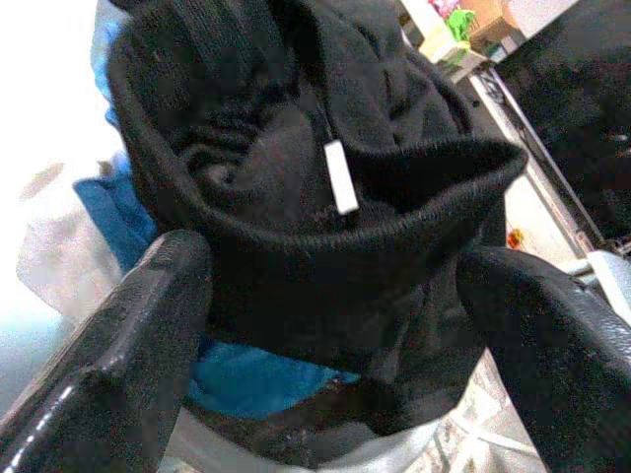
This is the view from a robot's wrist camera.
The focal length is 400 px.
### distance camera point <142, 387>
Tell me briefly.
Around 62 mm.

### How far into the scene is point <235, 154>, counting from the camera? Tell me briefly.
Close to 182 mm.

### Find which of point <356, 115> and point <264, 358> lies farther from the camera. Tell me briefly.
Point <264, 358>.

